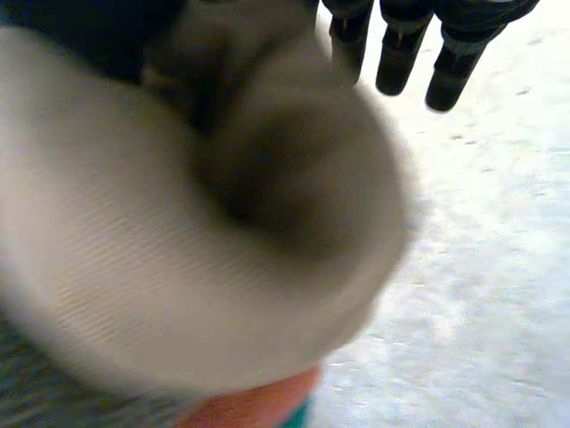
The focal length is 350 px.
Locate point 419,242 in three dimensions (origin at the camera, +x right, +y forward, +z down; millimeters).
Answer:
(200, 507, 46)

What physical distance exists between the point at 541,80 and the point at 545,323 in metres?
0.341

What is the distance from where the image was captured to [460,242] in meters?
0.501

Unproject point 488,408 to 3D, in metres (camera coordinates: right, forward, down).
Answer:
(0.296, 0.498, 0.283)

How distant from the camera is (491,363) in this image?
1.632ft

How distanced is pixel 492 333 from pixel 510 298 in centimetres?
5.6

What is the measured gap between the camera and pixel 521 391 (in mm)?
493

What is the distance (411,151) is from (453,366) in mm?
318

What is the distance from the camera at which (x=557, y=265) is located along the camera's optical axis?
0.486m

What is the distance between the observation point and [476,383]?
0.500 meters

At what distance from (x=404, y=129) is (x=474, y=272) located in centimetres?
22.8

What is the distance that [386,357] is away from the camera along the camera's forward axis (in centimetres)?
51.3

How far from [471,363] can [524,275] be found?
145 mm

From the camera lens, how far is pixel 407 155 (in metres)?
0.508

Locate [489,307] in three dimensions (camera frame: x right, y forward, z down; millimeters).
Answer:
(296, 497, 137)

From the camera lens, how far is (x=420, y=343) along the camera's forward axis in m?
0.508

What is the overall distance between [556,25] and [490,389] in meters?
0.521

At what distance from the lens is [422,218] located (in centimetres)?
50.6
